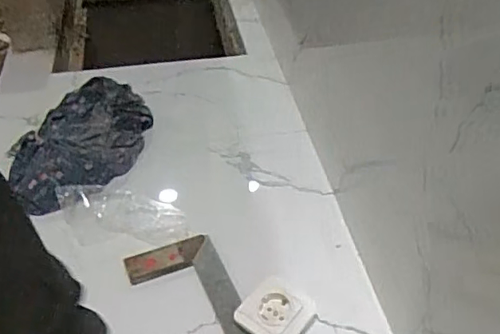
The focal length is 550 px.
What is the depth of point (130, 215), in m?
0.82
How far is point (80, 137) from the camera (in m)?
0.89
